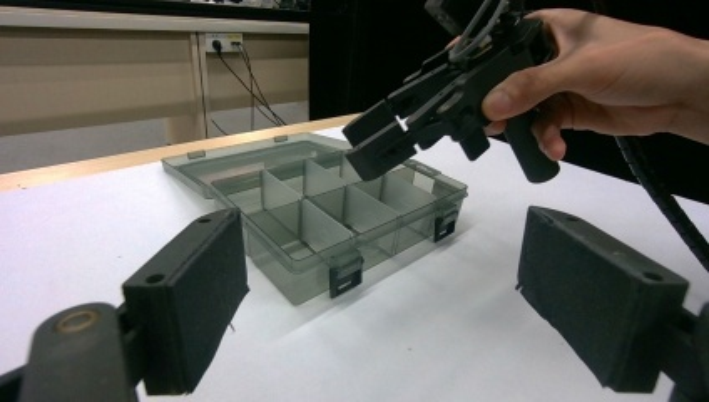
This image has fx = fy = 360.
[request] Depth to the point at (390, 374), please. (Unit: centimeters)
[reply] 20.6 centimeters, roughly.
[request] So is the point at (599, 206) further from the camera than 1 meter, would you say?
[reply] No
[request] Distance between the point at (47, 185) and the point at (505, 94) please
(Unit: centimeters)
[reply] Roughly 41.0 centimeters in a straight line.
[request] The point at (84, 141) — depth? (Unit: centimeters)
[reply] It's roughly 123.2 centimeters from the lens.
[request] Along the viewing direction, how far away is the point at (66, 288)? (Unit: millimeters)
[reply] It's roughly 237 millimeters from the lens.
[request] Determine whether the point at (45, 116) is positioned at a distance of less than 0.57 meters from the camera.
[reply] No
